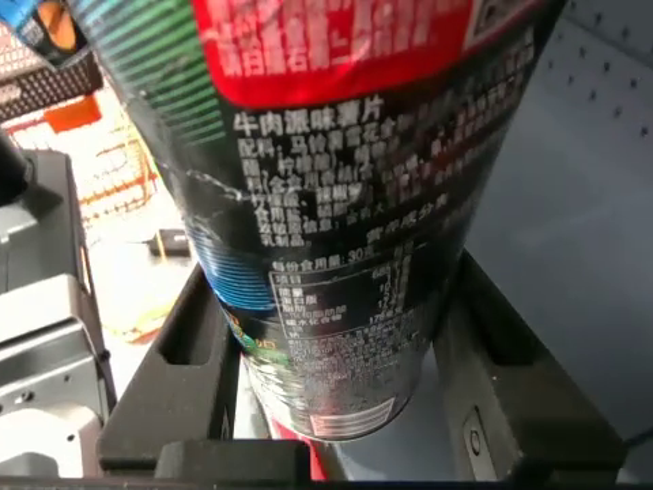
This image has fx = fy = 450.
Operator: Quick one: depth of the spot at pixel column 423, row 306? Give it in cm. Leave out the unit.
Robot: 8.9
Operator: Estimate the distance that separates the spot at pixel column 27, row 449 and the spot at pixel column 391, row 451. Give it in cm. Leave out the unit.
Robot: 28.0
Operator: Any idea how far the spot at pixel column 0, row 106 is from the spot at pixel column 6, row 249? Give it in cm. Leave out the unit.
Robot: 31.7
